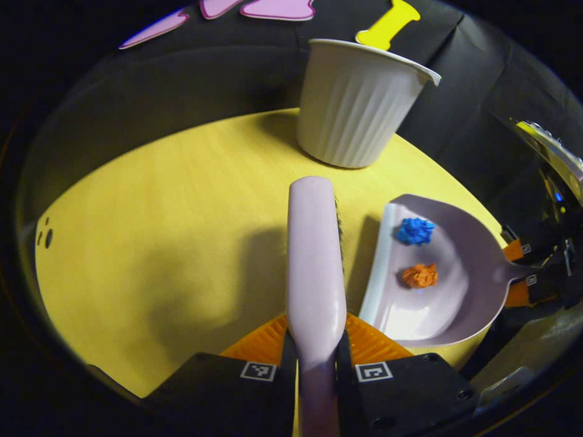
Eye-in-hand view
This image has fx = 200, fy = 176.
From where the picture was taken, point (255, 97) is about 34.6 centimeters away.
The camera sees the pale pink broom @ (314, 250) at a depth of 12.5 centimeters.
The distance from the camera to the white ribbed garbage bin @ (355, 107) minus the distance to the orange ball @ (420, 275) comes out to 4.2 centimeters.
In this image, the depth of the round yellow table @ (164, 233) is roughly 21.6 centimeters.
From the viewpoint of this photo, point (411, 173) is 36.6 centimeters away.
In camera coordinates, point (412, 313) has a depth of 18.0 centimeters.
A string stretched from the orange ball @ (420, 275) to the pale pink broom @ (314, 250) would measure 15.7 centimeters.
